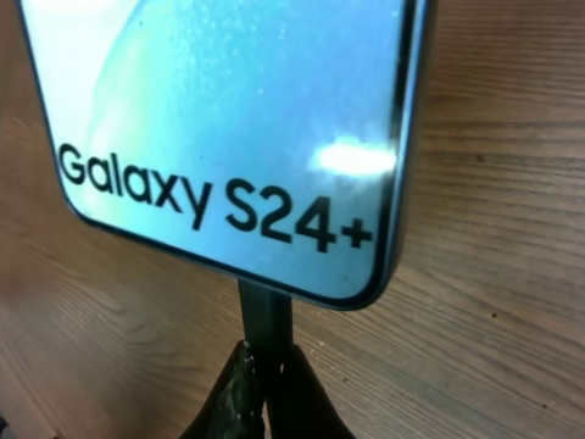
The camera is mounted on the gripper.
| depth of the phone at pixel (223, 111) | 5.9 cm. |
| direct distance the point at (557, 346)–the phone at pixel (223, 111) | 25.4 cm. |
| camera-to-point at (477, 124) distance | 26.4 cm. |
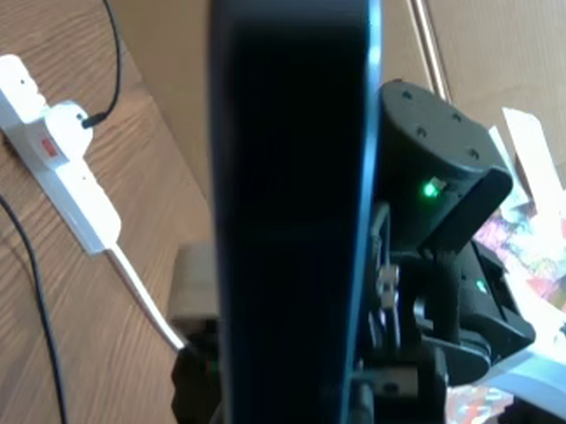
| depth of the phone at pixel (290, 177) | 4.7 cm. |
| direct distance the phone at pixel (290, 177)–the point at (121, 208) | 68.0 cm. |
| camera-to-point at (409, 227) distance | 24.5 cm. |
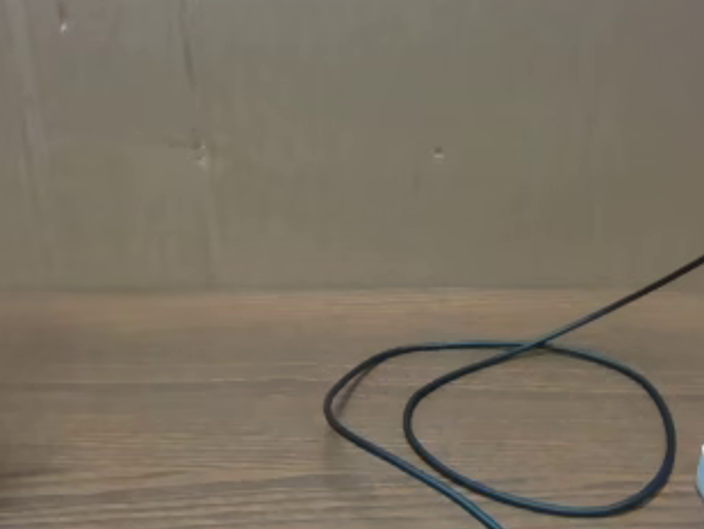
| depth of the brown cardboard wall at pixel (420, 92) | 58.0 cm. |
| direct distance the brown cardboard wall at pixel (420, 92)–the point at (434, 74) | 1.7 cm. |
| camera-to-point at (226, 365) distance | 51.9 cm. |
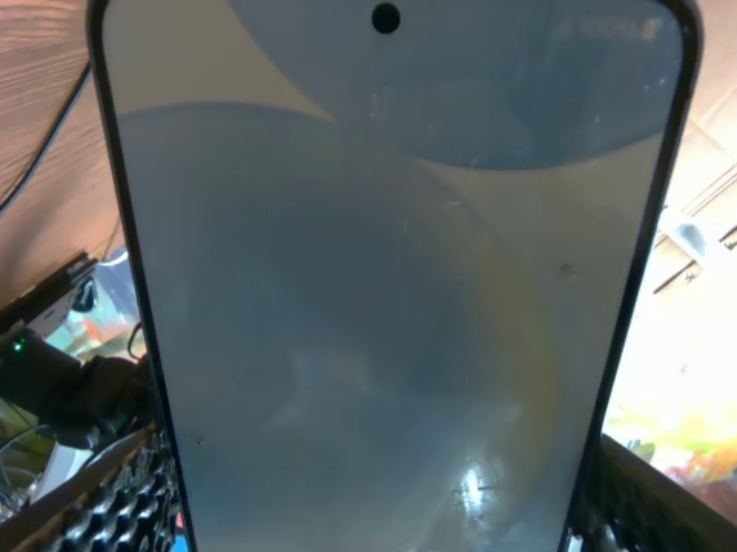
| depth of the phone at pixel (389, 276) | 7.2 cm. |
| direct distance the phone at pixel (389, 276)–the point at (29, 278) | 55.8 cm. |
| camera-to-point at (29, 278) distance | 51.2 cm. |
